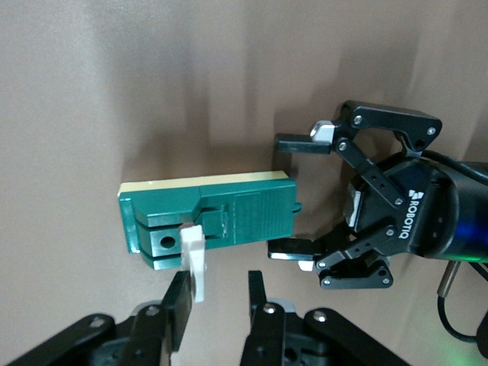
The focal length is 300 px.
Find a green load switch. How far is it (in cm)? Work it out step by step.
Position in the image: (248, 207)
Opposite edges: (124, 227), (295, 213)
Apparent span = sqrt((295 - 124)**2 + (227 - 213)**2) = 172 px
Physical span ~ 11.7 cm
Depth = focal length * physical span / apparent span = 300 * 11.7 / 172 = 20.4 cm
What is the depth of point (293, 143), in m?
0.197
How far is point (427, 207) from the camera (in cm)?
20.5
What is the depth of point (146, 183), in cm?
20.3
